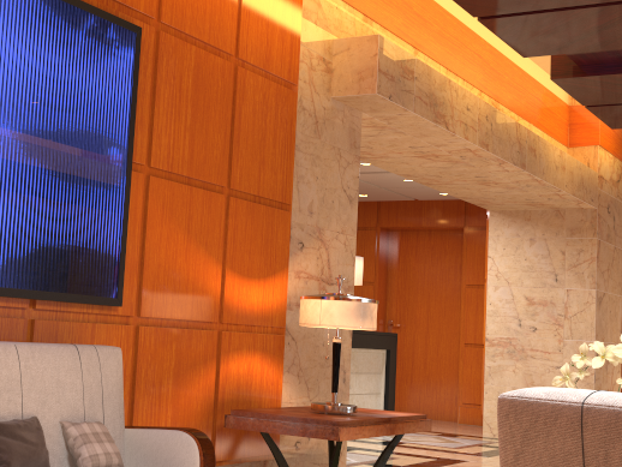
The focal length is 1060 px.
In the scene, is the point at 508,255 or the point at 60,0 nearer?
the point at 60,0

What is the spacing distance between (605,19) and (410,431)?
3.10 metres

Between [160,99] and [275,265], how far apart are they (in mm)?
1553

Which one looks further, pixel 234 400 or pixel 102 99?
pixel 234 400

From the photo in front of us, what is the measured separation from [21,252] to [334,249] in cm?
328

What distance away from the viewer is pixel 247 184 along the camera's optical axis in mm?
6497

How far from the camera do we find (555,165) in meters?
11.3

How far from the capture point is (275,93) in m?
6.80

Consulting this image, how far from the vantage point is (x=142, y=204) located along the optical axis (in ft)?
18.2

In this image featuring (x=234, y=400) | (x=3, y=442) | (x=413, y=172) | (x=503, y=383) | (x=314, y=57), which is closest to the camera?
(x=3, y=442)

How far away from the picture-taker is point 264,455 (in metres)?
6.68

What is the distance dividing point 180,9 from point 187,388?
2119 millimetres

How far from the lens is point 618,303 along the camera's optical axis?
13.7m

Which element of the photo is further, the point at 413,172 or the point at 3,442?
the point at 413,172

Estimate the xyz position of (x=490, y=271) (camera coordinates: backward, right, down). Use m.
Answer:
(-13.31, 2.19, 0.47)

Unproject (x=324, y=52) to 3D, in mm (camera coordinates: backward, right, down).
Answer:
(-7496, 95, -1279)

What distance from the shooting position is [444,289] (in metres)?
15.3

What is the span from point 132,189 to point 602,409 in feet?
12.6

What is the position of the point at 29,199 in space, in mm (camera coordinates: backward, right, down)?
(-4735, -1275, -152)

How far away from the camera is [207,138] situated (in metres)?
6.10

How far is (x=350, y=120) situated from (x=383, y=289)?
8.02 m

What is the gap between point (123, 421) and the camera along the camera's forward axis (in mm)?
4944

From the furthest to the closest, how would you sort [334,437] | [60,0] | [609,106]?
[609,106] → [334,437] → [60,0]
